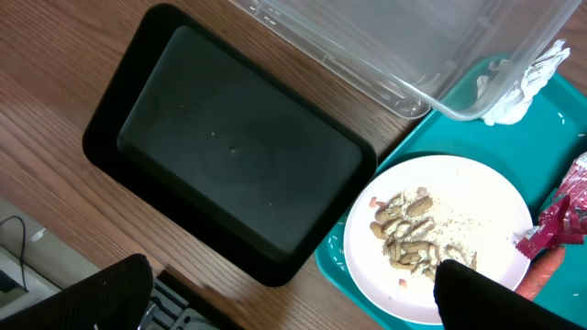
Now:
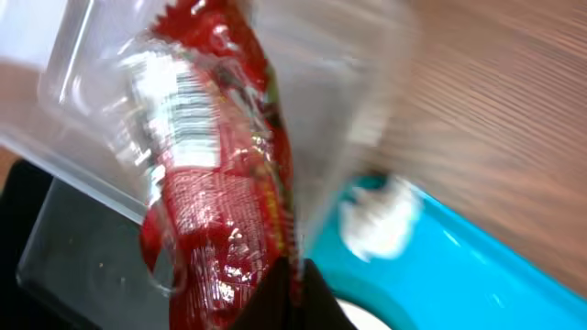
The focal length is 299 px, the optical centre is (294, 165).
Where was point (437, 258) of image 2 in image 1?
[544, 140]
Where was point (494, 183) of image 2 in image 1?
out of view
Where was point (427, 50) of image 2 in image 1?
out of view
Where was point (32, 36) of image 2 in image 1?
out of view
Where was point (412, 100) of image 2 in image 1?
out of view
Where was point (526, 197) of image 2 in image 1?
out of view
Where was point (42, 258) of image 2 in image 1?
[145, 125]
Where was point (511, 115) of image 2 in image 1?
out of view
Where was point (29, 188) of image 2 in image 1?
[149, 44]
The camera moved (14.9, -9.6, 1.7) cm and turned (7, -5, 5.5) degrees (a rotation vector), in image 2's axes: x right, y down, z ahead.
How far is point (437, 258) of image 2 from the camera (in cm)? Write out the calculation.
Match in image 1: (544, 140)
Lens distortion: small
With the camera's turn undone = (544, 140) rotated by (-7, 5, -5.5) degrees = (587, 149)
Shift in x = 587 - 437 = 150 px
Pixels from centre = 587 - 294 = 293 px
Depth = (focal length * move right - pixels from centre * move ahead) / shift = (299 * 14.9 - 293 * 1.7) / 150 = (4455.1 - 498.1) / 150 = 3957 / 150 = 26.4 cm
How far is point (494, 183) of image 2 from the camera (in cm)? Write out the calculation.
Match in image 1: out of view, so can't triangulate
Estimated depth ~ 24.9 cm
